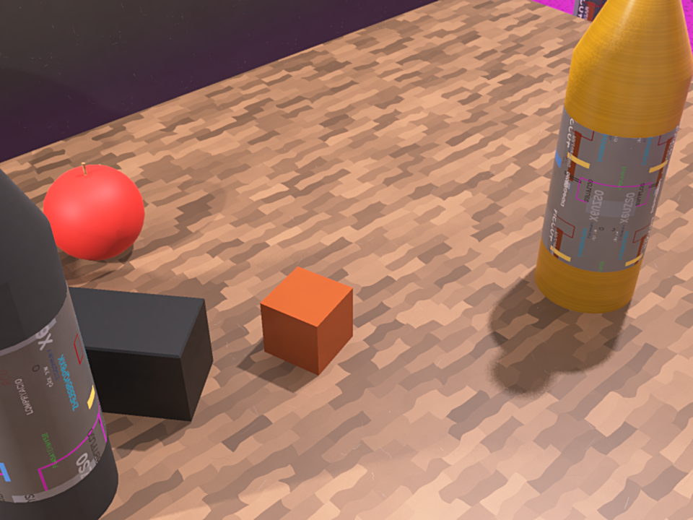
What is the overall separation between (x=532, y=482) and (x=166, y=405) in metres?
0.23

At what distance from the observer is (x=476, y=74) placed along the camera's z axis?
94.4 cm

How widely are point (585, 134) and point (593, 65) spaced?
47 millimetres

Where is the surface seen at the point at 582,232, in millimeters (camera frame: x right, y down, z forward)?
(165, -19, 593)

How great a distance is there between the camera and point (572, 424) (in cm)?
55.0

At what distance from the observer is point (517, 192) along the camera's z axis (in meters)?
0.76

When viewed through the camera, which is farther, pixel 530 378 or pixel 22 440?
pixel 530 378

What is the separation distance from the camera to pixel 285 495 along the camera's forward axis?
0.51m

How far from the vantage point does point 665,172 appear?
57.4 centimetres

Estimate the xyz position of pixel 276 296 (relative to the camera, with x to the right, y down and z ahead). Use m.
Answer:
(-0.048, 0.025, 0.580)

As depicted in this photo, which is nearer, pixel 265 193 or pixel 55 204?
pixel 55 204

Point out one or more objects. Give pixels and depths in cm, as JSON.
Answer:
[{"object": "cube", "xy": [307, 320], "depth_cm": 56.1}]

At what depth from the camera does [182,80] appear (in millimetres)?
1003

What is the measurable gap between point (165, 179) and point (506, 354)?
360 mm

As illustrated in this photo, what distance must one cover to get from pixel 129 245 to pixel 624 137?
38.1 centimetres

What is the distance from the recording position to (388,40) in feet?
3.33

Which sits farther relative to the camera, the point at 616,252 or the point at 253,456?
the point at 616,252

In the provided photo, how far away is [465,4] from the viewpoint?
3.610 ft
